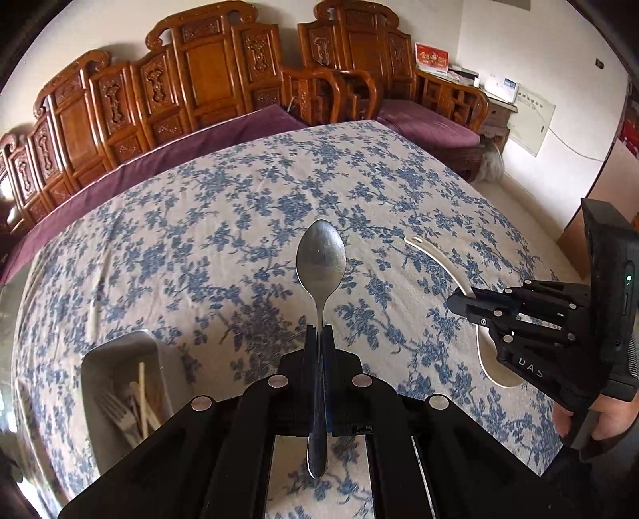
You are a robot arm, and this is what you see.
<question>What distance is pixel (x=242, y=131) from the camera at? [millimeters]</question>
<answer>It's 793 mm away.</answer>
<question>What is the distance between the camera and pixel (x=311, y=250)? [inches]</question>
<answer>It's roughly 6.0 in from the lens.</answer>
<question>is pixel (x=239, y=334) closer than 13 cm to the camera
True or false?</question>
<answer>False</answer>
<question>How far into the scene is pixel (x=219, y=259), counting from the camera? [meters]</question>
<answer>Around 0.301 m.</answer>
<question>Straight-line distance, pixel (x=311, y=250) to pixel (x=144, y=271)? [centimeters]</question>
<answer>Straight line: 28.5 cm.</answer>
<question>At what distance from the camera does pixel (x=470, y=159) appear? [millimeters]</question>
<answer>Its depth is about 932 mm.</answer>
